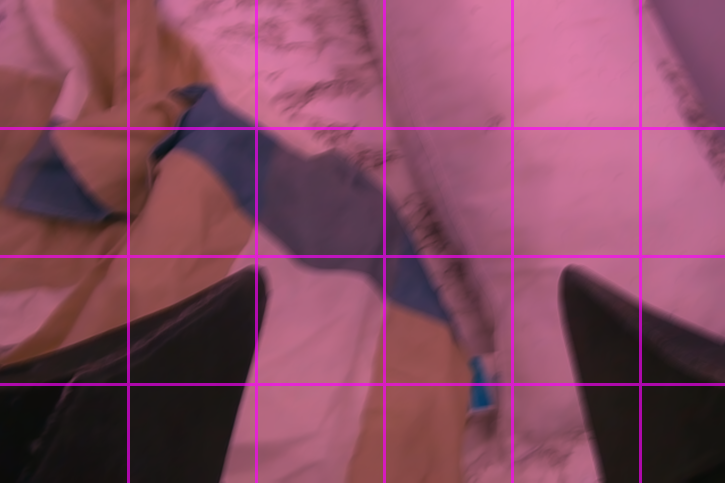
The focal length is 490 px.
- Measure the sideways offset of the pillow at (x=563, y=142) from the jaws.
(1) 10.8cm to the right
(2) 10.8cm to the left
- 1
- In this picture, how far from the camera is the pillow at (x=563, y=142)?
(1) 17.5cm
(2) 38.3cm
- 2
